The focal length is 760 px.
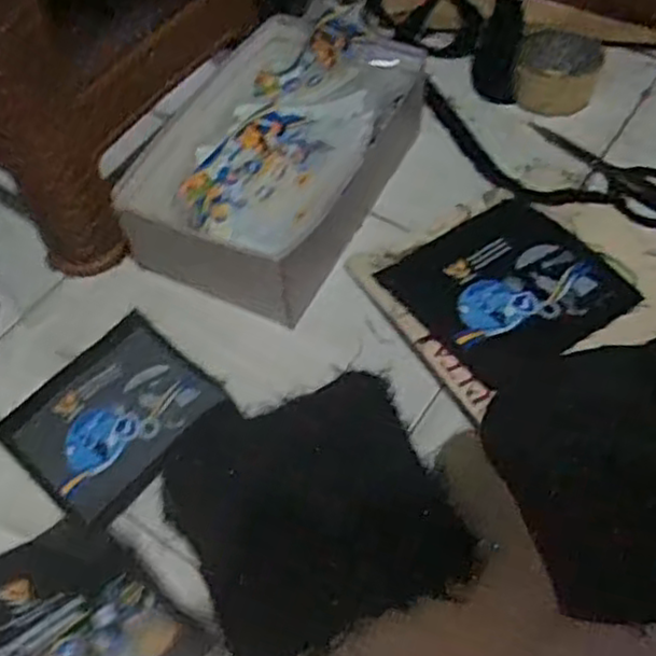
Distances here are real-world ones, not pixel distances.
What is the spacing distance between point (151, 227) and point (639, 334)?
0.437 metres

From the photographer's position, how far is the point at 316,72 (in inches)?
31.48

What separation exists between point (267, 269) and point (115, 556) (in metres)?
0.282

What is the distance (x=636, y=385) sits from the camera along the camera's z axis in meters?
0.639

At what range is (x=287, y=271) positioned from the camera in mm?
710

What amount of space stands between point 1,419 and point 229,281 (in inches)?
9.54

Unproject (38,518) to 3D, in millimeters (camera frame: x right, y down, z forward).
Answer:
(-240, 158, 623)

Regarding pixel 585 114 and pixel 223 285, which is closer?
pixel 223 285

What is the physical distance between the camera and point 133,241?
716 millimetres

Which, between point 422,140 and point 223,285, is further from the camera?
point 422,140

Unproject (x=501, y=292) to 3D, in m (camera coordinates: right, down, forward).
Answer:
(0.157, -0.032, 0.696)

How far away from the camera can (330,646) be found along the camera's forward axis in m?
0.565

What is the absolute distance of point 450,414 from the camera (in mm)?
643

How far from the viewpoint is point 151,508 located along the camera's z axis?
61.8 centimetres

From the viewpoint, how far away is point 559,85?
83.2 cm

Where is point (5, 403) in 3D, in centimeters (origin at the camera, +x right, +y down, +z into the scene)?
(-29.5, 6.9, 69.0)

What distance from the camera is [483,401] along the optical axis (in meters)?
0.640

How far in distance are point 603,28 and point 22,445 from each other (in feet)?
2.510

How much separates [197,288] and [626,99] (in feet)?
1.609

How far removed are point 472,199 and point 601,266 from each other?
15.0 centimetres

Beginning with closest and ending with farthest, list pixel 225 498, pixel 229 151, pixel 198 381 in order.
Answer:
pixel 225 498 → pixel 198 381 → pixel 229 151

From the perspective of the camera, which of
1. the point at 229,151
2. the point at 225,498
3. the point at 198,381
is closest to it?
the point at 225,498

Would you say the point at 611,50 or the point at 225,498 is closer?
the point at 225,498
